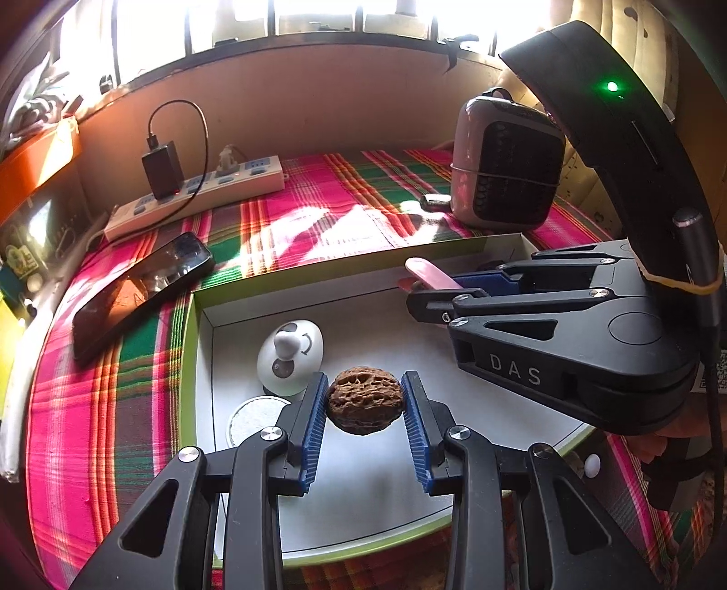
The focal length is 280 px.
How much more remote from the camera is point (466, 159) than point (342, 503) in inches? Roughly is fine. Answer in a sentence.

That's about 4 in.

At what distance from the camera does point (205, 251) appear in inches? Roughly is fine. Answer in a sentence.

I'd estimate 8 in.

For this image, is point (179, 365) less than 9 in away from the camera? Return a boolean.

True

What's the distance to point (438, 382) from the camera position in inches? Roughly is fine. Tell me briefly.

Somewhere near 6 in.

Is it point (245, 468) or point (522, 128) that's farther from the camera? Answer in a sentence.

Point (522, 128) is deeper.

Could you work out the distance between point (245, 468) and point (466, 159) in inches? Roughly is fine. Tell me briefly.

Around 10 in, point to point.

